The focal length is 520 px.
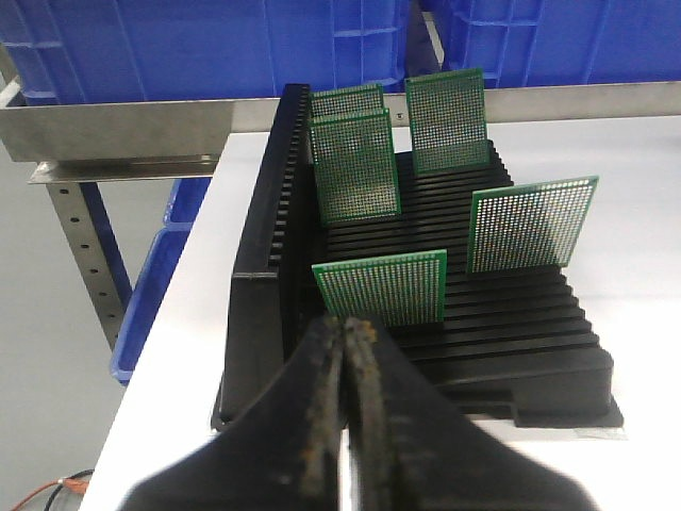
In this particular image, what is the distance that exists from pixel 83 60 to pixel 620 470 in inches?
22.52

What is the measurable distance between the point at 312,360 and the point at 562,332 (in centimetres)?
21.3

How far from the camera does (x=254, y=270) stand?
0.23 m

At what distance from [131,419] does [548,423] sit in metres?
0.22

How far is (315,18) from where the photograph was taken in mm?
511

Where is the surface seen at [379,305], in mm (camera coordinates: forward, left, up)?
(269, -20, -38)

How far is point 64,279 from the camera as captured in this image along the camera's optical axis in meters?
1.52

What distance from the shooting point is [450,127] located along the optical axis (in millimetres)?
416

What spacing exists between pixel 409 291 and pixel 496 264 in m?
0.08

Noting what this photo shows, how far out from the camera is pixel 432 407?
0.08 meters

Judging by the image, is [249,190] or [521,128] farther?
[521,128]

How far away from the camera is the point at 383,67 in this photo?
0.55 metres

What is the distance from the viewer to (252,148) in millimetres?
547

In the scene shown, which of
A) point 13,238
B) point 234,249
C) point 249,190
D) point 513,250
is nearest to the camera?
point 513,250

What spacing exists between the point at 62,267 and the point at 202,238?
1.37 metres

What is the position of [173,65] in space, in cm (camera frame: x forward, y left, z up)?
(54.6, 17.4, 17.3)

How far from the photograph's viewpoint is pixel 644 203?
1.413ft

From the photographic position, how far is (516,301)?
29.5 cm

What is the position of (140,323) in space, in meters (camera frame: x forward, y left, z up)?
(0.864, 0.330, -0.150)

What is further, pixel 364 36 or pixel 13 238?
pixel 13 238

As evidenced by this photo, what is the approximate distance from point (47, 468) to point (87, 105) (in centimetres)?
83.4

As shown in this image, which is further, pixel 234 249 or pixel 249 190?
pixel 249 190

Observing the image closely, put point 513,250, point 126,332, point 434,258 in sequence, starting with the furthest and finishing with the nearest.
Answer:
point 126,332 > point 513,250 > point 434,258
